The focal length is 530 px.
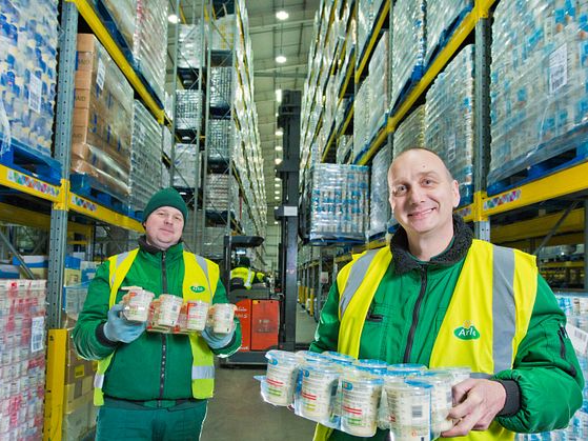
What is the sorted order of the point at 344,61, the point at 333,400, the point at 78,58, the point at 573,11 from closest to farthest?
the point at 333,400 < the point at 573,11 < the point at 78,58 < the point at 344,61

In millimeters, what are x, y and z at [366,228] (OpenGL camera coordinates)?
(1006, -117, -7280)

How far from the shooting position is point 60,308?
368 cm

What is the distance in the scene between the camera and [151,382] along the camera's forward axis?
264 centimetres

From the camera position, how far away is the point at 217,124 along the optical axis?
11.4 meters

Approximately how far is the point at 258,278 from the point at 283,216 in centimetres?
332

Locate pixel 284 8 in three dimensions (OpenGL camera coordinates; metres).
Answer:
(-0.36, 8.11, -20.28)

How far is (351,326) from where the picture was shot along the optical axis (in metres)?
1.68

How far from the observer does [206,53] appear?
1144 centimetres

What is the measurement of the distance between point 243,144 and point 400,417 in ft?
47.5

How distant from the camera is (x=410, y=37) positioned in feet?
17.1

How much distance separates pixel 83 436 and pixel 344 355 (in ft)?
11.2

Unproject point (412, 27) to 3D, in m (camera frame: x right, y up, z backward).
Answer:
(1.16, 1.88, -5.13)

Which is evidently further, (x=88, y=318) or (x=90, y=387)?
(x=90, y=387)

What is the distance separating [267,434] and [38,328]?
280 cm

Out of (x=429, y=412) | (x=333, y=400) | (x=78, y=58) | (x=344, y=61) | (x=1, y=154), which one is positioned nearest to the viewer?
(x=429, y=412)

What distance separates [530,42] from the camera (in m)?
2.73

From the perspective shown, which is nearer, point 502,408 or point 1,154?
point 502,408

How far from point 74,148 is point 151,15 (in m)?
2.51

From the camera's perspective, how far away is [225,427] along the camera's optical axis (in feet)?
17.9

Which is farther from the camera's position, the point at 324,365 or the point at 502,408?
the point at 324,365

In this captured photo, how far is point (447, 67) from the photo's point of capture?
4.14 metres

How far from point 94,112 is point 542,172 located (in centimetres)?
320
